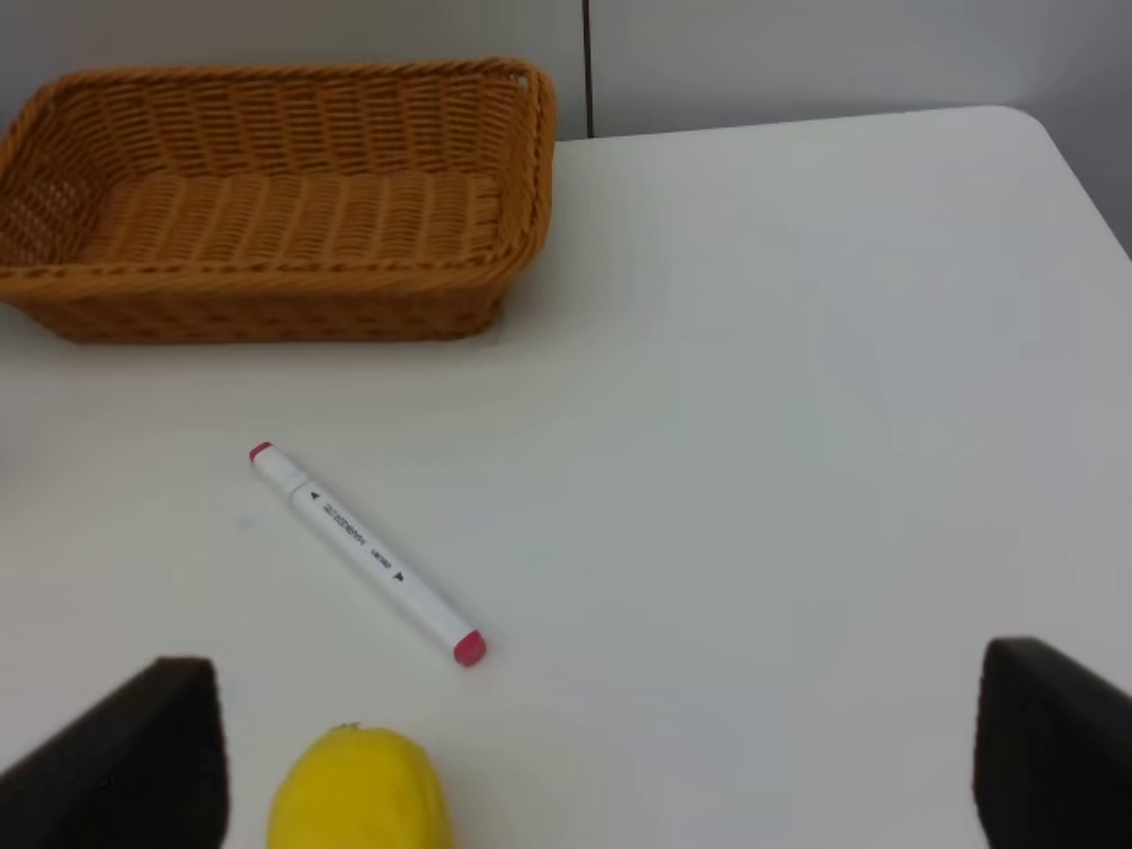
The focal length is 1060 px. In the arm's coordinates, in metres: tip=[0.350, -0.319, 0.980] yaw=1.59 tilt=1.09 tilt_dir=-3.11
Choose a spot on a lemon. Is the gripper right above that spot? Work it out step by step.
Lemon: pixel (356, 798)
Spot straight below the gripper: below the image
Gap right in the image ≈ -0.078 m
Gap up in the image ≈ 0.074 m
Image right, in the arm's axes = (cos(yaw), sin(yaw)) = (cos(1.59), sin(1.59)) = (-0.019, 1.000)
Image up, in the arm's axes = (-sin(yaw), cos(yaw)) = (-1.000, -0.019)
Move = gap right × image right + gap up × image up = -0.078 × (-0.019, 1.000) + 0.074 × (-1.000, -0.019) = (-0.073, -0.079) m
New position = tip + move = (0.350, -0.319) + (-0.073, -0.079) = (0.277, -0.398) m
Length of the move = √((-0.073)² + (-0.079)²) = 0.108 m
Lined up (within 0.02 m)? 0.108 ≥ 0.02, so no
